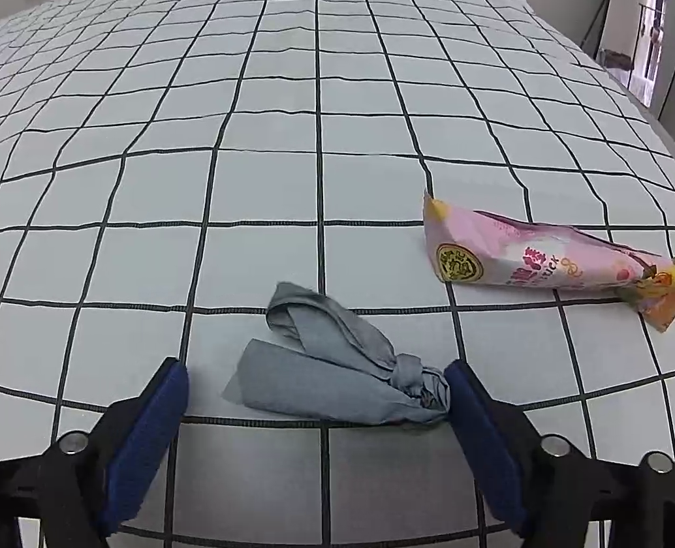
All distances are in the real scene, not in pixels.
| line length the spot at x=382, y=353 to the spot at x=94, y=65 | 294mm |
| distance camera to the spot at x=153, y=280 | 139mm |
| d_depth(the spot at x=94, y=65, the spot at x=305, y=546) | 139mm |
| the spot at x=347, y=512 or the spot at x=555, y=380 farther away | the spot at x=555, y=380 |
| the spot at x=141, y=449 distance from viewpoint | 77mm |
